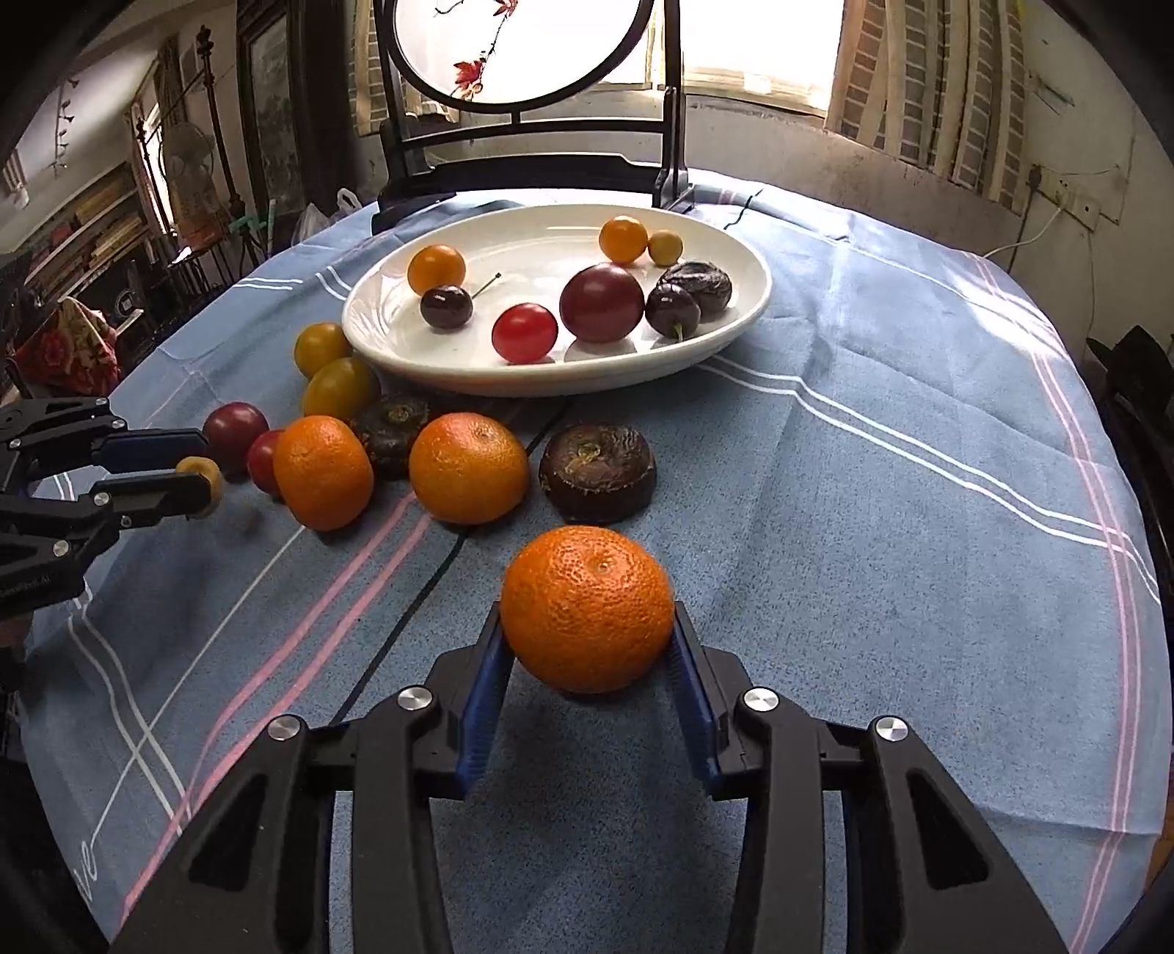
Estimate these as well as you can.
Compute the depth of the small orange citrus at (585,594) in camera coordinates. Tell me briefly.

That's 98 millimeters.

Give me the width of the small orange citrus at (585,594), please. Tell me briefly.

Around 42 millimeters, I'd say.

